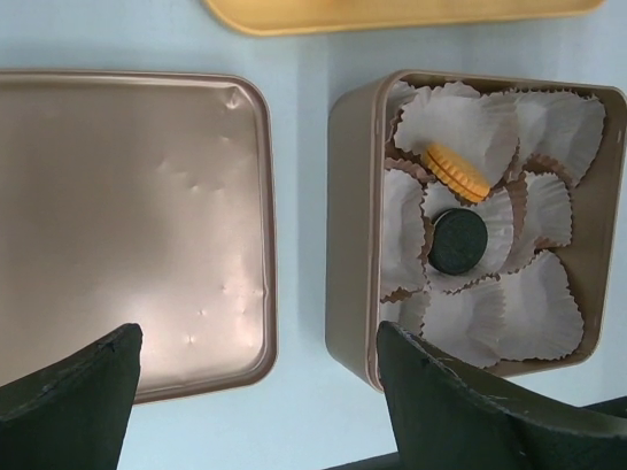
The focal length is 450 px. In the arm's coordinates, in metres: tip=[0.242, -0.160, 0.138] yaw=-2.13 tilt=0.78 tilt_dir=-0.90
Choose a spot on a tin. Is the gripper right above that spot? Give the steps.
Tin: at (351, 230)
Where the gripper would land: (193, 279)
Gap right in the picture ≈ 0.088 m
Gap up in the picture ≈ 0.028 m
Picture right, in the arm's axes = (cos(yaw), sin(yaw)) = (cos(-2.13), sin(-2.13)) = (-0.531, -0.848)
Picture up, in the arm's axes = (-sin(yaw), cos(yaw)) = (0.848, -0.531)
Move = gap right × picture right + gap up × picture up = 0.088 × (-0.531, -0.848) + 0.028 × (0.848, -0.531) = (-0.023, -0.089) m
Target = tip + move = (0.242, -0.160) + (-0.023, -0.089) = (0.219, -0.249) m
Distance to move = √((-0.023)² + (-0.089)²) = 0.092 m
Lined up (within 0.02 m)? 0.092 ≥ 0.02, so no
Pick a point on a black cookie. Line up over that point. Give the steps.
Black cookie: at (458, 241)
Where the gripper would land: (193, 279)
Gap right in the picture ≈ 0.181 m
Gap up in the picture ≈ 0.018 m
Picture right, in the arm's axes = (cos(yaw), sin(yaw)) = (cos(-2.13), sin(-2.13)) = (-0.531, -0.848)
Picture up, in the arm's axes = (-sin(yaw), cos(yaw)) = (0.848, -0.531)
Move = gap right × picture right + gap up × picture up = 0.181 × (-0.531, -0.848) + 0.018 × (0.848, -0.531) = (-0.081, -0.163) m
Target = tip + move = (0.242, -0.160) + (-0.081, -0.163) = (0.161, -0.323) m
Distance to move = √((-0.081)² + (-0.163)²) = 0.182 m
Already lined up (within 0.02 m)? 0.182 ≥ 0.02, so no
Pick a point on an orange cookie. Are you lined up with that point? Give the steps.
Orange cookie: at (455, 172)
Where the gripper would land: (193, 279)
Gap right in the picture ≈ 0.154 m
Gap up in the picture ≈ 0.062 m
Picture right, in the arm's axes = (cos(yaw), sin(yaw)) = (cos(-2.13), sin(-2.13)) = (-0.531, -0.848)
Picture up, in the arm's axes = (-sin(yaw), cos(yaw)) = (0.848, -0.531)
Move = gap right × picture right + gap up × picture up = 0.154 × (-0.531, -0.848) + 0.062 × (0.848, -0.531) = (-0.029, -0.164) m
Target = tip + move = (0.242, -0.160) + (-0.029, -0.164) = (0.213, -0.324) m
Distance to move = √((-0.029)² + (-0.164)²) = 0.167 m
Lined up (within 0.02 m)? 0.167 ≥ 0.02, so no
